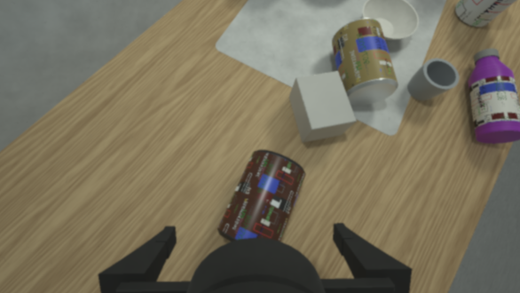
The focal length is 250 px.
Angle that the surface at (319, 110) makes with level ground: 0 degrees
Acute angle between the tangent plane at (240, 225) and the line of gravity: 69 degrees
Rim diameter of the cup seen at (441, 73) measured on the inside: 0.04 meters
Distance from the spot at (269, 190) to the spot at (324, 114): 0.13 meters
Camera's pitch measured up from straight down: 17 degrees
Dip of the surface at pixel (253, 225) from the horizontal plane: 1 degree
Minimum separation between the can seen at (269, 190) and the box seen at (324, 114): 0.05 meters
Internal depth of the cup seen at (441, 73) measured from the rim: 0.04 meters
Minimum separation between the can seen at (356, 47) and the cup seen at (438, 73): 0.05 meters
